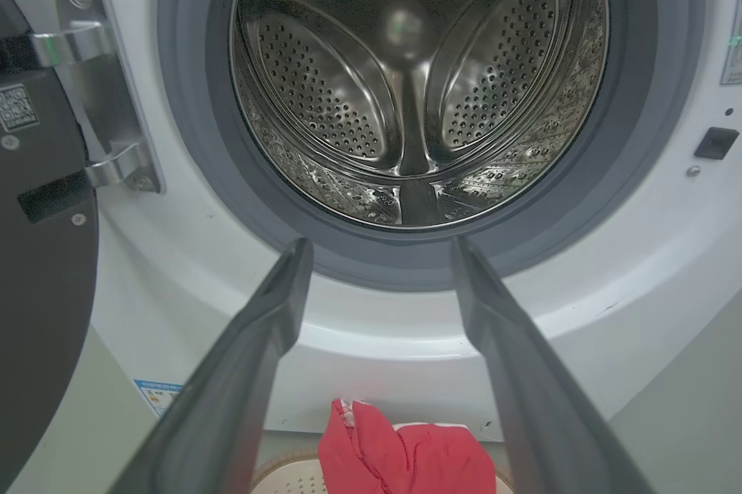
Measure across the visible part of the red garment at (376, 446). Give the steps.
Physical span ≈ 17.2 cm
Edge pixels: (319, 446), (480, 446)
Span in pixels = 480 − 319 = 161 px
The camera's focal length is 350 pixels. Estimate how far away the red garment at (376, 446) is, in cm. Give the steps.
Depth = focal length × physical span ÷ span in pixels = 350 × 17.2 ÷ 161 = 37.4 cm
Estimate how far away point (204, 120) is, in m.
0.24
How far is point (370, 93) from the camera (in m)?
0.60
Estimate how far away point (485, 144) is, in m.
0.65
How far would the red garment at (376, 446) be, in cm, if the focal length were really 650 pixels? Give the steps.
Depth = focal length × physical span ÷ span in pixels = 650 × 17.2 ÷ 161 = 69.4 cm
